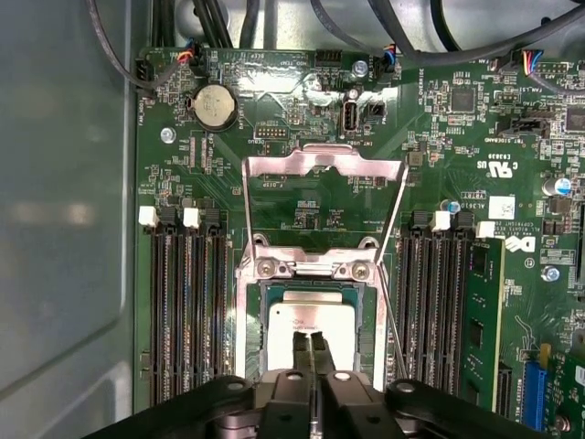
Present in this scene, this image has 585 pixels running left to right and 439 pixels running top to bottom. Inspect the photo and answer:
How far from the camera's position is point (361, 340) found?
185 millimetres

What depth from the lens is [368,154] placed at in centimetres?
18.0

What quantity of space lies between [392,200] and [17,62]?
0.15 meters

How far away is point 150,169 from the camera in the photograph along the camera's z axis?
18.4 centimetres

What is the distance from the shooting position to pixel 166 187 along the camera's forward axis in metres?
0.18

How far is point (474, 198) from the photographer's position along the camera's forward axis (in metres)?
0.18

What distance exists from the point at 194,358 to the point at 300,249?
0.08 meters

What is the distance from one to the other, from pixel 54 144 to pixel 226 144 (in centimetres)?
7.7

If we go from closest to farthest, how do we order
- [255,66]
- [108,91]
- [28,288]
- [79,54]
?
[28,288], [79,54], [108,91], [255,66]

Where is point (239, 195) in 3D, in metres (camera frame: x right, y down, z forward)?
(-0.026, -0.016, 0.184)

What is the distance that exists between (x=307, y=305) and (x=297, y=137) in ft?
0.28

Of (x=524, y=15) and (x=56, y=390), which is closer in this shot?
(x=56, y=390)

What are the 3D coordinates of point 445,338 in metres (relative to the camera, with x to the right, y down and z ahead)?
(0.079, 0.057, 0.183)

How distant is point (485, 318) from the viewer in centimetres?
16.1

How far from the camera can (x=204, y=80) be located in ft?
0.60

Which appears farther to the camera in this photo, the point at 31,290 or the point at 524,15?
the point at 524,15

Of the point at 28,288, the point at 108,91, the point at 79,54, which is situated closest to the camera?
the point at 28,288

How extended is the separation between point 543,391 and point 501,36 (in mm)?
186

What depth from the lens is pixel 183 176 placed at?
0.602 feet

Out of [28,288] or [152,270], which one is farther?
[152,270]

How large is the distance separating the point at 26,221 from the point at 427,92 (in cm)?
17.9

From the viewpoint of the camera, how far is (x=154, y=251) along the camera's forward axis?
0.18 meters

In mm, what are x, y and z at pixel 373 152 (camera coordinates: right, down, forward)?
(42, -37, 182)
